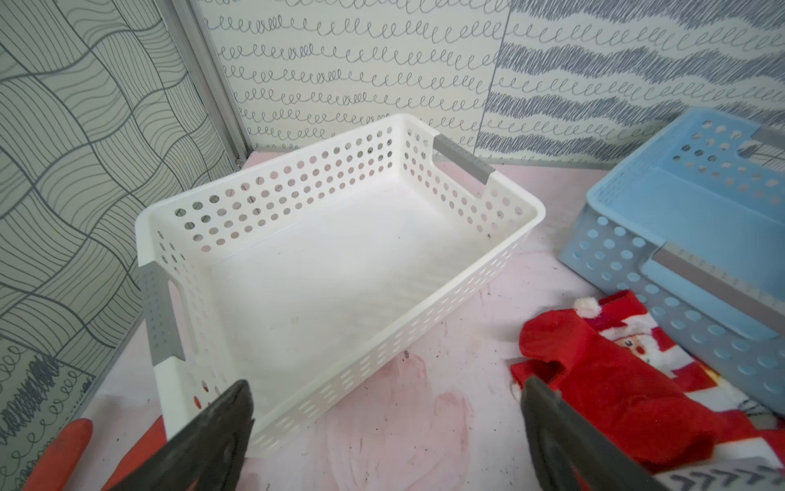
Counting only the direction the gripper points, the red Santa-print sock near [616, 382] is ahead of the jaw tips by 0.072 m.
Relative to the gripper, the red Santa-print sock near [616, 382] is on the right.
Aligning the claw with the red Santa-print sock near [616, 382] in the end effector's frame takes 0.167 m to the right and 0.089 m down.
